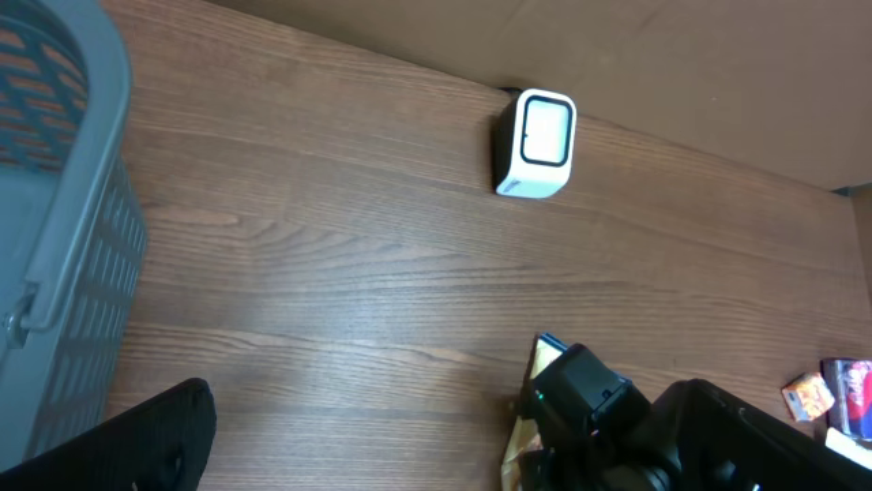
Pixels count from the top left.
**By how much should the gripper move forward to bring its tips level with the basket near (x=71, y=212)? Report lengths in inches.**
4.3 in

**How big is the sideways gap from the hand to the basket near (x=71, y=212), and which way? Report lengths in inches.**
6.4 in left

